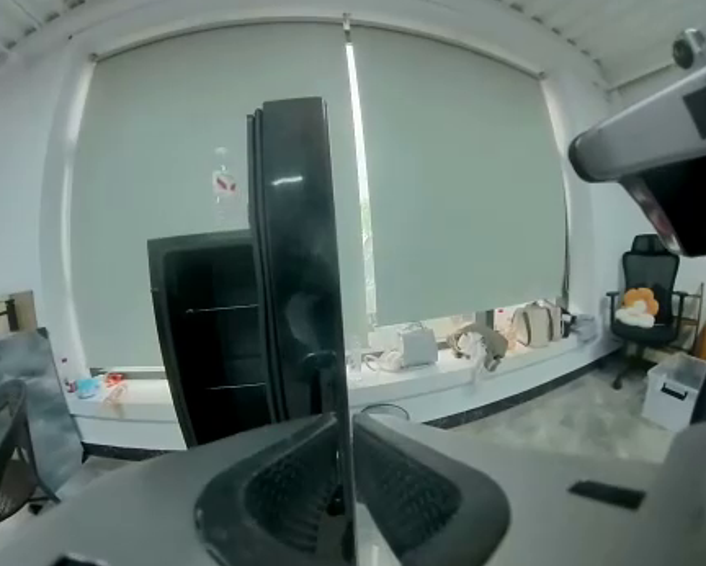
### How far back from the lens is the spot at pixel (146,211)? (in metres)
1.05 metres.

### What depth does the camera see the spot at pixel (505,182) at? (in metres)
1.51 metres.

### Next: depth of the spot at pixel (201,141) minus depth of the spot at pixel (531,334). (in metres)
-0.33 metres.

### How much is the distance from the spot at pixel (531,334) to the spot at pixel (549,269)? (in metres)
0.60 metres.

